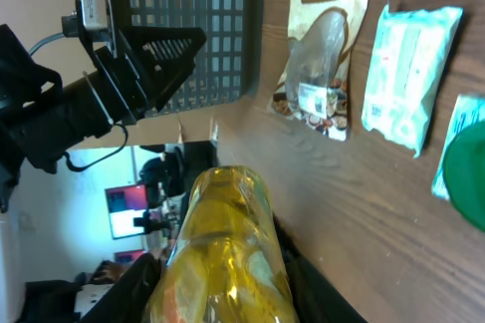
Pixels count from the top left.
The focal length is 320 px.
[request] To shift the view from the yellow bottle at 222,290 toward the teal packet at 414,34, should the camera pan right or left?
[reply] right
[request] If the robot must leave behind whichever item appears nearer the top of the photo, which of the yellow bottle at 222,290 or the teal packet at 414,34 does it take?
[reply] the yellow bottle
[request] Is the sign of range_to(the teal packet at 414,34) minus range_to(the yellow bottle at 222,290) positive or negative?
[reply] positive
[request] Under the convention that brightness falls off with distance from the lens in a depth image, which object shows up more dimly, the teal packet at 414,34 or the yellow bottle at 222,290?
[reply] the teal packet
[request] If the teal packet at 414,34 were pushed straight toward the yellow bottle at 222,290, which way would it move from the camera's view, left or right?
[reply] left
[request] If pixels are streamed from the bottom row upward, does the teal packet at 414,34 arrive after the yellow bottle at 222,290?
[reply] yes
